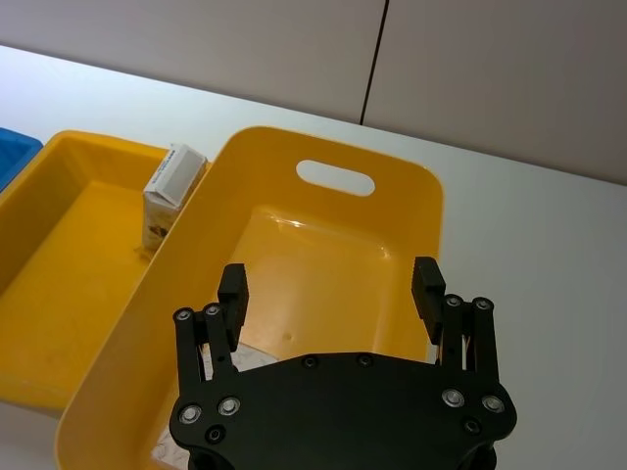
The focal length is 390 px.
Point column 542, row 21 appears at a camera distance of 36.9 cm.
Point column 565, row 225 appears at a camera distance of 46.8 cm.
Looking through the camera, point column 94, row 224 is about 41.5 cm away.
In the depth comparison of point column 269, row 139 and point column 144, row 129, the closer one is point column 269, row 139.
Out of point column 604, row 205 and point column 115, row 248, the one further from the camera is point column 604, row 205.
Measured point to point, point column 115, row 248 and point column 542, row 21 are 48.5 cm apart.
